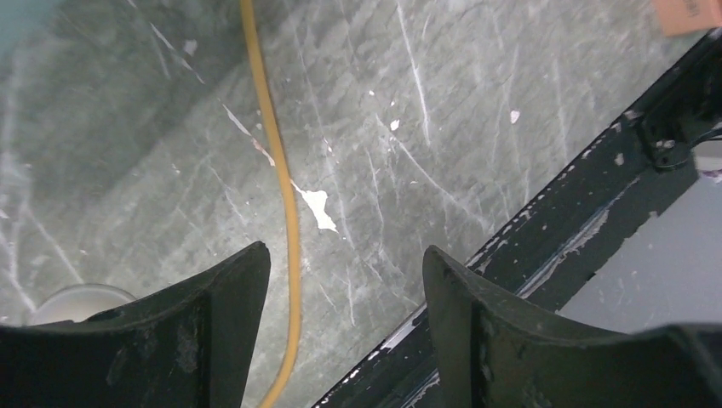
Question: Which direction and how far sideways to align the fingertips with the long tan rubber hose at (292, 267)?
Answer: 1.7 in left.

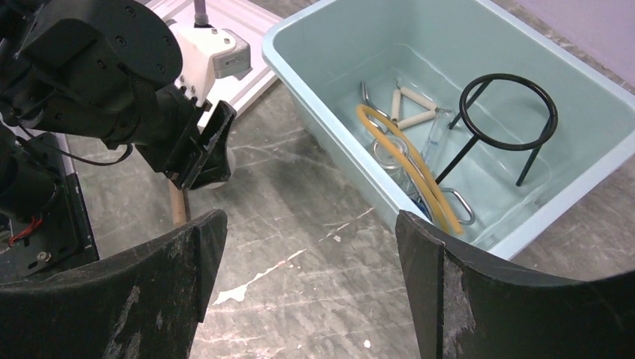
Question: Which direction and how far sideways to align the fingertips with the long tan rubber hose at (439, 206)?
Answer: 4.7 in right.

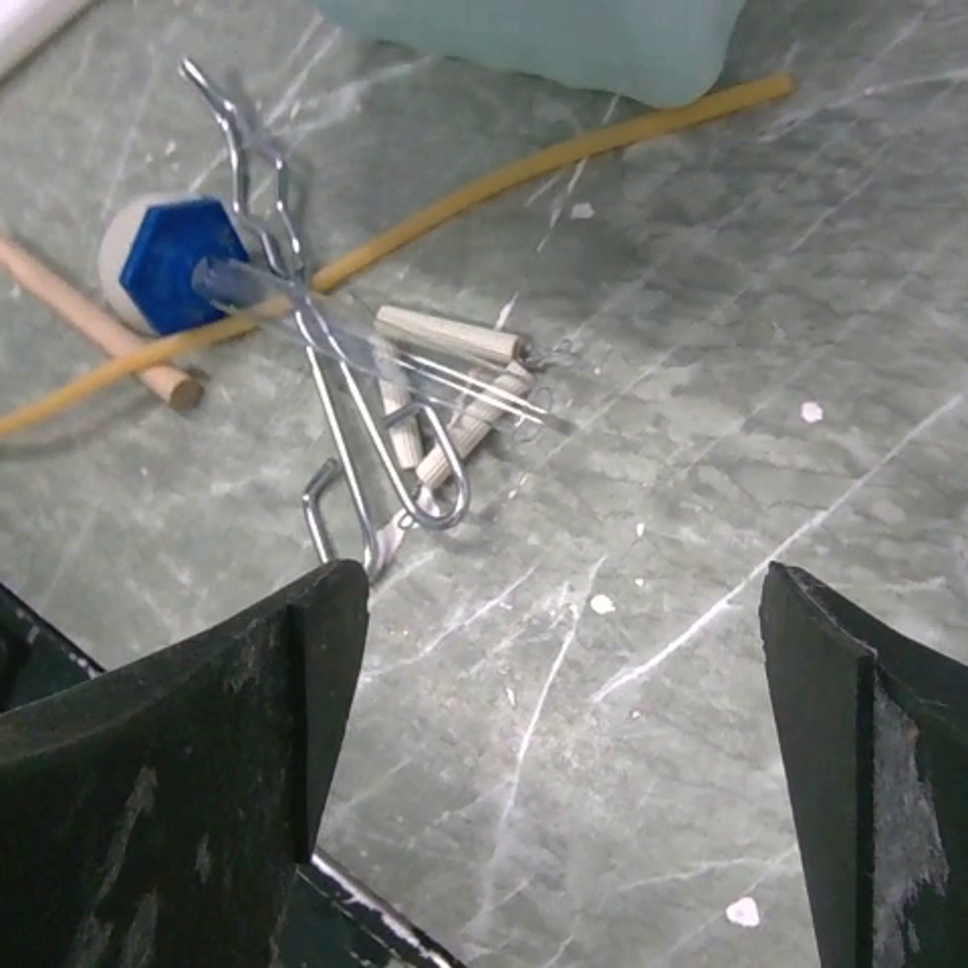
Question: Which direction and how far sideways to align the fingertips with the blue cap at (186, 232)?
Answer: 5.9 in left.

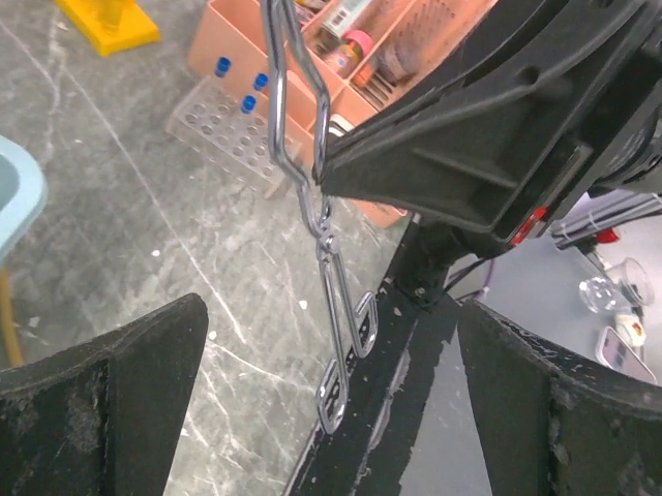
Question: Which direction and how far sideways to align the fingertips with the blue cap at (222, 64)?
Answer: 4.9 in left.

